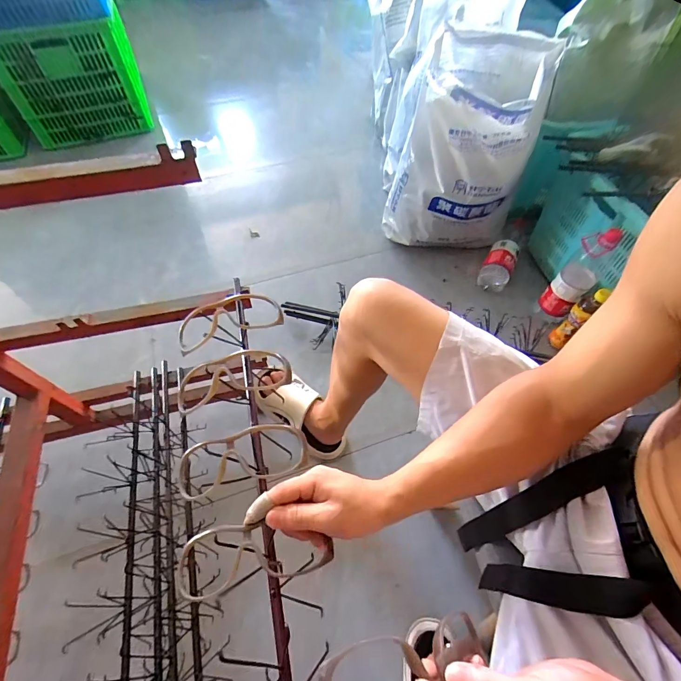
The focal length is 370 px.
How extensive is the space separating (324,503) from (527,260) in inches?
41.08

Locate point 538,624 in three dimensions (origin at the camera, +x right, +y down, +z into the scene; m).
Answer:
(0.207, 0.297, 0.386)

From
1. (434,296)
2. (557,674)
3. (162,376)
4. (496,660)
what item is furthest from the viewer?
(434,296)

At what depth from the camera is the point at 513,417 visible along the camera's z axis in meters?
0.374

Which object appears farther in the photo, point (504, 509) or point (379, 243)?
point (379, 243)

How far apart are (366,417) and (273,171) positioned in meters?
1.184

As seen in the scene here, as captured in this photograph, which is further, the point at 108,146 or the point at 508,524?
the point at 108,146

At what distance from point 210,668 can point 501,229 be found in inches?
49.95

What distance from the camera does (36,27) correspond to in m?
1.401

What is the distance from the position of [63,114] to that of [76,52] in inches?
9.43

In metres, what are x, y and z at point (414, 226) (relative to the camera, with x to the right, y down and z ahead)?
(0.229, -0.355, 1.147)

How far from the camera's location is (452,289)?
1161 mm

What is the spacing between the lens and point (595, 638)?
343mm

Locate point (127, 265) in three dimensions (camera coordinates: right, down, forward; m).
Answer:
(-0.638, -0.224, 1.108)

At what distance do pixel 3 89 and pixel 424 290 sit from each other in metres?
1.768

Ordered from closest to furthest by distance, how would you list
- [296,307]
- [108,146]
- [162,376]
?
[162,376]
[296,307]
[108,146]

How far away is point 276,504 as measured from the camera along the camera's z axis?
13.62 inches

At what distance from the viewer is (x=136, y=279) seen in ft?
3.761

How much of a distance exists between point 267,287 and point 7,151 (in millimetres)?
1369

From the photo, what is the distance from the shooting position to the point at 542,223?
1.102 meters

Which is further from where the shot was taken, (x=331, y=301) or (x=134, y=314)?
(x=331, y=301)

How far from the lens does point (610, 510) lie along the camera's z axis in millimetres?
360

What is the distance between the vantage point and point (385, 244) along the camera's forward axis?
4.081 ft
